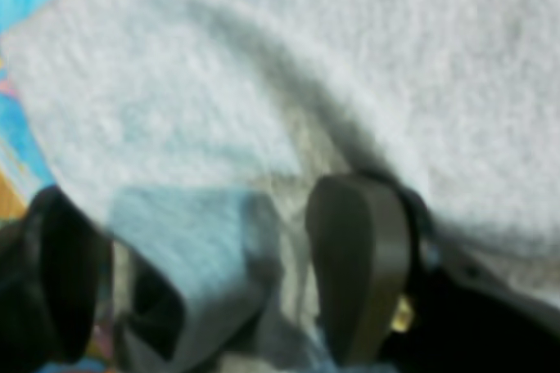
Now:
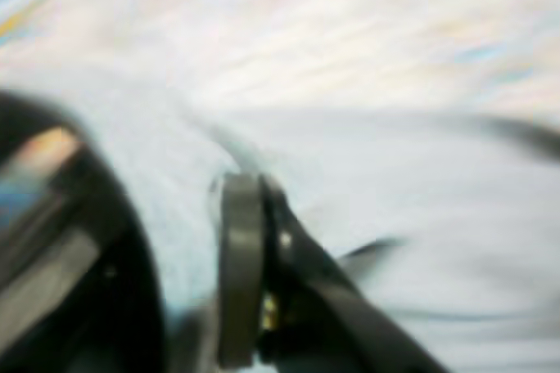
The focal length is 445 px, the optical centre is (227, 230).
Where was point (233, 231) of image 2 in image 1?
moved
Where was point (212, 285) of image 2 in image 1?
moved
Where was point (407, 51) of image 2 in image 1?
out of view
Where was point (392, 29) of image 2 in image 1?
out of view
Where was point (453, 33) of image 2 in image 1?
out of view
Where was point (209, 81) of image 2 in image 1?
out of view
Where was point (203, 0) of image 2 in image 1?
out of view
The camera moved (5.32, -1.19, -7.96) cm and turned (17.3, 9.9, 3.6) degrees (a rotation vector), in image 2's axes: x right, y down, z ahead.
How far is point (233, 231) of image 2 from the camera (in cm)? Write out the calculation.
Same point in image 1: it moved, so can't triangulate
Depth ≈ 9.9 cm
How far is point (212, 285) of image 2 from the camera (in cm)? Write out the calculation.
Same point in image 1: it moved, so can't triangulate
Depth ≈ 9.8 cm
